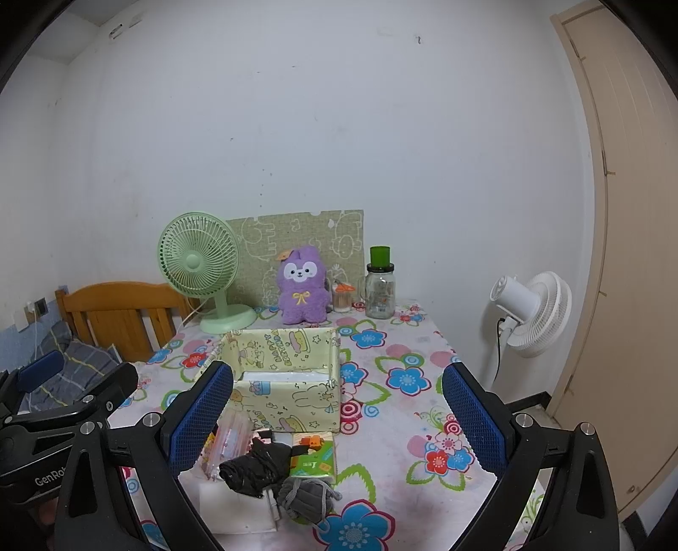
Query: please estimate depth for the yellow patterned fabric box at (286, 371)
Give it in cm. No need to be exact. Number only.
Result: 46
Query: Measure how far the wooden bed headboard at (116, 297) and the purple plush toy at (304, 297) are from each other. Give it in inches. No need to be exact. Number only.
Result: 31
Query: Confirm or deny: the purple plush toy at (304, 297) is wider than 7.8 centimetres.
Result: Yes.
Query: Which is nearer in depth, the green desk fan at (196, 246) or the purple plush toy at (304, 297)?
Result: green desk fan
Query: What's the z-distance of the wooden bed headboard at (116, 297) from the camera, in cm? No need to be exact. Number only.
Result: 76
